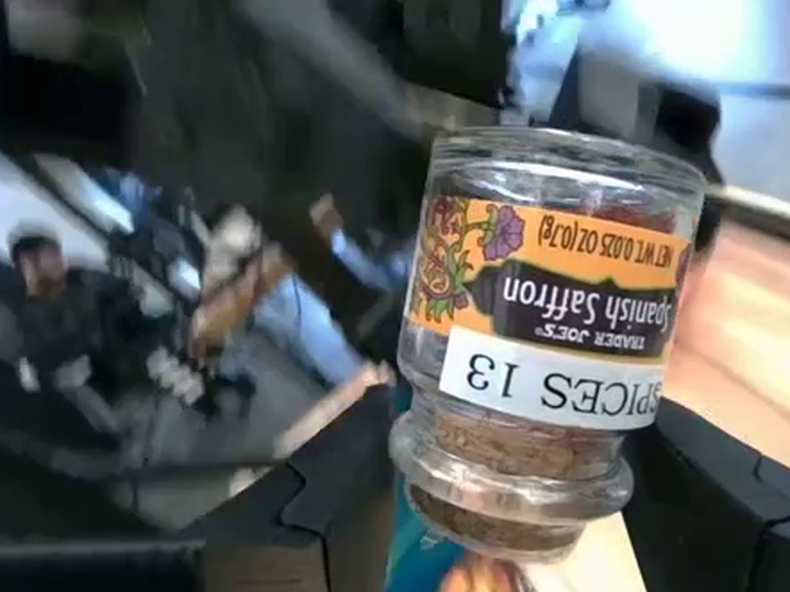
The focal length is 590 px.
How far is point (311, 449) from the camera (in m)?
0.08
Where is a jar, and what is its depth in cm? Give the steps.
Position in the image: (563, 211)
Endpoints: (495, 556), (575, 134)
Size in pixels = √((575 - 495)² + (556 - 134)²) = 430 px
Actual size ≈ 5.9 cm
Distance = focal length × actual size / size in pixels = 590 × 5.9 / 430 = 8.1 cm
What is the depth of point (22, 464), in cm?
58.5
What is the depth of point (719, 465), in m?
0.08
